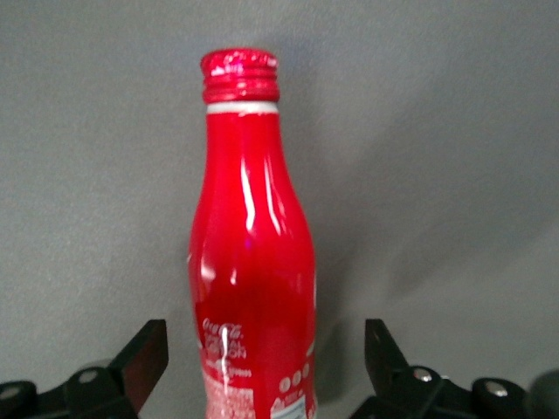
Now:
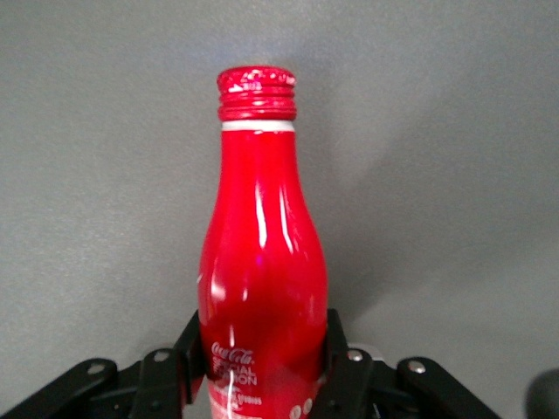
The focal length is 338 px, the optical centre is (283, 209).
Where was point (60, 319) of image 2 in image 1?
[48, 302]
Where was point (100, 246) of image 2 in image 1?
[85, 230]
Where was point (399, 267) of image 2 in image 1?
[388, 255]
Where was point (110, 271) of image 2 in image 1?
[96, 255]
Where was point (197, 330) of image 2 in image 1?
on the gripper
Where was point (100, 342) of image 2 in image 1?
[87, 325]
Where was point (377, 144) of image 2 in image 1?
[365, 127]
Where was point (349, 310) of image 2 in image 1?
[336, 298]
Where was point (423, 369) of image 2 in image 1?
on the gripper
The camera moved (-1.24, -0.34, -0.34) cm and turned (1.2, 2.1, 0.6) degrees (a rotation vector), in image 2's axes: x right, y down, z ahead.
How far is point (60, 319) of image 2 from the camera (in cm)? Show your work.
Match in image 1: (48, 302)
Lens distortion: small
With the camera's turn undone = (48, 302) rotated by (-1.2, -2.1, -0.6) degrees = (29, 315)
Shift in x = 29 - 60 = -31 px
Pixels from centre = 29 - 283 = -254 px
Depth = (focal length * move right - pixels from centre * move ahead) / shift = (338 * (-1.24) - (-254) * (-0.34)) / (-31) = (-419.12 - 86.36) / (-31) = -505.48 / (-31) = 16.3 cm
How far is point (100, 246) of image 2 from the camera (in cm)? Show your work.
Match in image 1: (85, 230)
Lens distortion: small
With the camera's turn undone = (85, 230) rotated by (-1.2, -2.1, -0.6) degrees = (68, 240)
Shift in x = 68 - 100 = -32 px
Pixels from centre = 68 - 283 = -215 px
Depth = (focal length * move right - pixels from centre * move ahead) / shift = (338 * (-1.24) - (-215) * (-0.34)) / (-32) = (-419.12 - 73.1) / (-32) = -492.22 / (-32) = 15.4 cm
